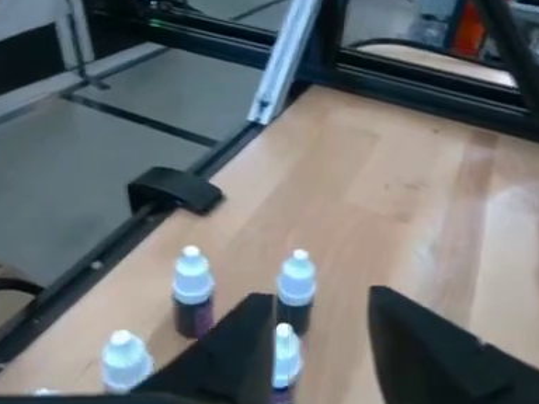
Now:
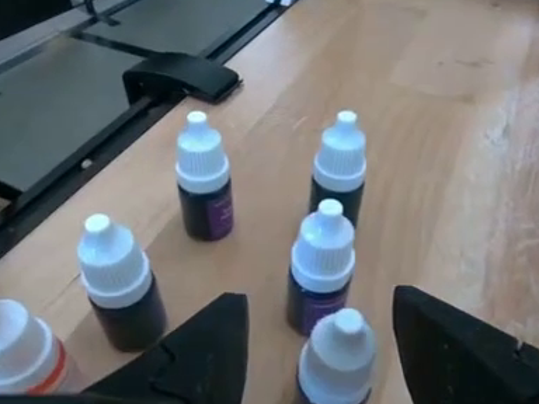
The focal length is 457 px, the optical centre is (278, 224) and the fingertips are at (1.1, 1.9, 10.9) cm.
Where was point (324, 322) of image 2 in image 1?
out of view
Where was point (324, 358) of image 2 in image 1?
out of view
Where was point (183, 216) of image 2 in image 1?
[174, 318]
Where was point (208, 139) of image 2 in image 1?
[199, 266]
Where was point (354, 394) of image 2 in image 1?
out of view
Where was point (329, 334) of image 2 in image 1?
out of view
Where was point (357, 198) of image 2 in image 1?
[308, 310]
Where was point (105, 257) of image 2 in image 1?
[123, 361]
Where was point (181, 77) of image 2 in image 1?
[174, 192]
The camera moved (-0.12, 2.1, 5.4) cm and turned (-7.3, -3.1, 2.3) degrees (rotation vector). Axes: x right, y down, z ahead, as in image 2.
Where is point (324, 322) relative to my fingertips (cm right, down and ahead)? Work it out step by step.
Same point in image 1: out of view, so can't triangulate
Depth by eye ≈ 10.0 cm
Right of the camera = (x - centre x) × depth / focal length = (324 - 278) × 10.0 / 457 = 1.0 cm
Down from the camera = (y - centre y) × depth / focal length = (322 - 224) × 10.0 / 457 = 2.1 cm
Offset = (right, down, depth) - fingertips = (1.0, 2.1, 10.0) - (1.1, 1.9, 10.9) = (-0.1, 0.2, -0.9) cm
If I closed now, would that point be between the fingertips? yes
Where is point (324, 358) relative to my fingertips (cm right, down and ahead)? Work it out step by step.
Same point in image 1: out of view, so can't triangulate
Depth by eye ≈ 9.5 cm
Right of the camera = (x - centre x) × depth / focal length = (324 - 278) × 9.5 / 457 = 1.0 cm
Down from the camera = (y - centre y) × depth / focal length = (358 - 224) × 9.5 / 457 = 2.8 cm
Offset = (right, down, depth) - fingertips = (1.0, 2.8, 9.5) - (1.1, 1.9, 10.9) = (-0.1, 0.9, -1.4) cm
If I closed now, would that point be between the fingertips? yes
